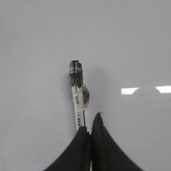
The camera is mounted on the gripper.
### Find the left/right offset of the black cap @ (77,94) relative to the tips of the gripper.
0.8 in to the left

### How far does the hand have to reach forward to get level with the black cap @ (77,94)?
around 8.2 in

